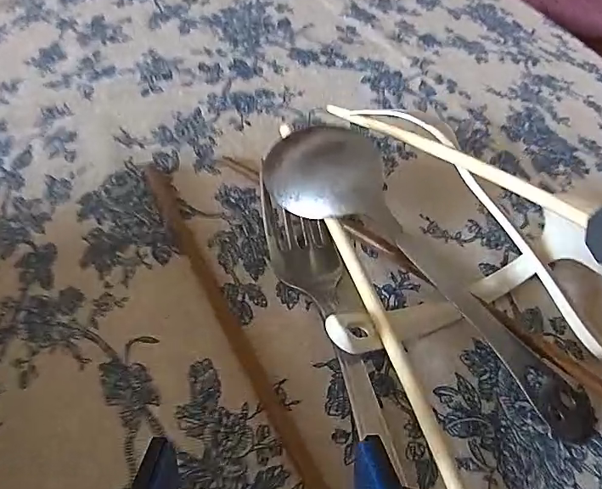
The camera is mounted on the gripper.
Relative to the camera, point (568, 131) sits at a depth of 30.2 cm.
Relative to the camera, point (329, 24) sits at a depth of 36.0 cm.
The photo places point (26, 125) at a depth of 24.9 cm.
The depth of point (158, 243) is 19.9 cm.
